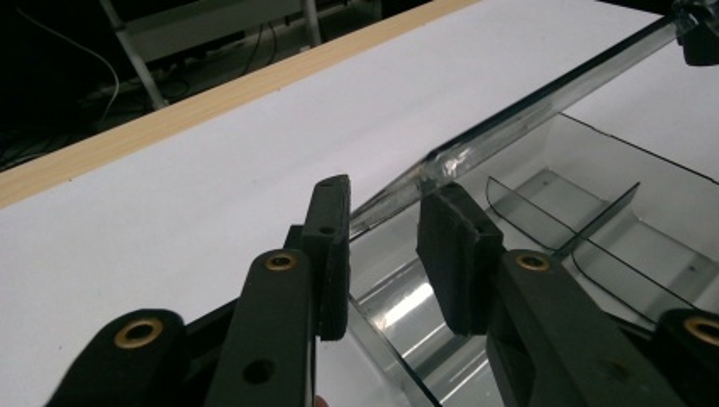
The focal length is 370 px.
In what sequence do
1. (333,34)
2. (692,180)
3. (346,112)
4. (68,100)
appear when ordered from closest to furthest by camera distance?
1. (692,180)
2. (346,112)
3. (68,100)
4. (333,34)

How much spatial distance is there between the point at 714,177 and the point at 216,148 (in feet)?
1.205

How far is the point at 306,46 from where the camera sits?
182.6 cm

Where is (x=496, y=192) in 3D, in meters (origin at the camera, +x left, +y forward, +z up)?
(-0.085, 0.228, 0.007)

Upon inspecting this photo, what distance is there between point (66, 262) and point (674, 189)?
370 millimetres

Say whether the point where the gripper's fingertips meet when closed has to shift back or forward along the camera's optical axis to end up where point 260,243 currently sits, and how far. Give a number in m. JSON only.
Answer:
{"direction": "forward", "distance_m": 0.127}

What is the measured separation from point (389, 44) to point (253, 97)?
165 millimetres

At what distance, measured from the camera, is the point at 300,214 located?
253 mm

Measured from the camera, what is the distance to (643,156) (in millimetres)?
203

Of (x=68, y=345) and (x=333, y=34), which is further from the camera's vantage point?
(x=333, y=34)

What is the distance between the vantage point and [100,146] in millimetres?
367

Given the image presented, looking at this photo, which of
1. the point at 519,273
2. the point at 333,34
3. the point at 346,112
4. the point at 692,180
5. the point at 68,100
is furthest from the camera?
the point at 333,34

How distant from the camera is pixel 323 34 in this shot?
1947mm

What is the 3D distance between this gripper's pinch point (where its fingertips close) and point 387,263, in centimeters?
11.3

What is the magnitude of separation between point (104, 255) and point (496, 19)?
0.466 m

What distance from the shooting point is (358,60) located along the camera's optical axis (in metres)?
0.400

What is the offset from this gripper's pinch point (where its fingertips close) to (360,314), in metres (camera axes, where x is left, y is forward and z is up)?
(0.010, 0.043, -0.045)

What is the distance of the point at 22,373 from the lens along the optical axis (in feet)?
0.630

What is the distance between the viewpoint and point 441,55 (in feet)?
1.285

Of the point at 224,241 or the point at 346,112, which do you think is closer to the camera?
the point at 224,241

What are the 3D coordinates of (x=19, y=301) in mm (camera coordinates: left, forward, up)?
(208, 223, -59)

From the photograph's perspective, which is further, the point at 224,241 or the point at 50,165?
the point at 50,165

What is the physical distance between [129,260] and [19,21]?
1.540 metres

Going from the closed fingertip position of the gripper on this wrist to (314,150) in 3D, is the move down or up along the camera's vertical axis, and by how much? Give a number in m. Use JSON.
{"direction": "up", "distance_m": 0.046}

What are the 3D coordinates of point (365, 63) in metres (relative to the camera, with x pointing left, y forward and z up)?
(-0.006, 0.393, 0.150)

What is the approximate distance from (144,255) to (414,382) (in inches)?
7.69

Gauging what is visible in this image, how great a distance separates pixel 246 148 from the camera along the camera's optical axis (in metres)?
0.310
